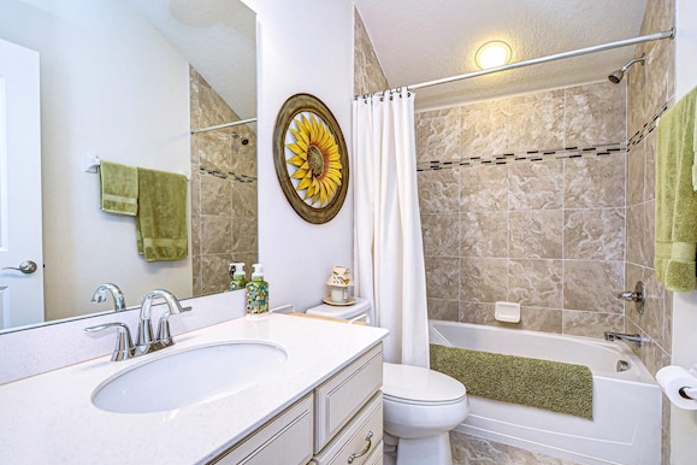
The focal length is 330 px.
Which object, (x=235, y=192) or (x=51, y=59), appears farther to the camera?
(x=235, y=192)

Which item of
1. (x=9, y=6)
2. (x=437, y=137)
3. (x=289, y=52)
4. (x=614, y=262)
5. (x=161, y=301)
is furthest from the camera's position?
(x=437, y=137)

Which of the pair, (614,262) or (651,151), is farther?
(614,262)

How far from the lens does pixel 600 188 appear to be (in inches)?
84.7

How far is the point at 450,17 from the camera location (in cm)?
201

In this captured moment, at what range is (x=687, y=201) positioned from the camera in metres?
0.94

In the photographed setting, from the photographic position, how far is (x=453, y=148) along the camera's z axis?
261cm

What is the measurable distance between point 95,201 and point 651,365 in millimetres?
2414

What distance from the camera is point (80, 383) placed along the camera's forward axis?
0.74 m

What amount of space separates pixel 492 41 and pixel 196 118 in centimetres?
194

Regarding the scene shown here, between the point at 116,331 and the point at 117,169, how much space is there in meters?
0.44

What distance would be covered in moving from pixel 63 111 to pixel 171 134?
10.9 inches

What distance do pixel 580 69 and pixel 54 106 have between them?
2696mm

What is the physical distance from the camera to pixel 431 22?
207 centimetres

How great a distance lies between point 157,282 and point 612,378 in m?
2.06

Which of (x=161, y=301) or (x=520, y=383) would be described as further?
(x=520, y=383)

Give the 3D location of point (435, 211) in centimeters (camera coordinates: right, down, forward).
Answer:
(73, -18, 269)

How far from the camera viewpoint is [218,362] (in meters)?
1.00

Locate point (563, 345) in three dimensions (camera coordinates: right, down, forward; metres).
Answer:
(1.50, 0.78, 2.22)

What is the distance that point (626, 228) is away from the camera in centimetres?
206

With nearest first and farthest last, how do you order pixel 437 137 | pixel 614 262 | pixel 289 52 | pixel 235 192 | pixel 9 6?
pixel 9 6, pixel 235 192, pixel 289 52, pixel 614 262, pixel 437 137

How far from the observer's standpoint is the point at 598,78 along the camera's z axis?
212 cm

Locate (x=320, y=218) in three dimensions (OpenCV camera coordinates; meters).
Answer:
(-0.14, -0.08, 1.77)
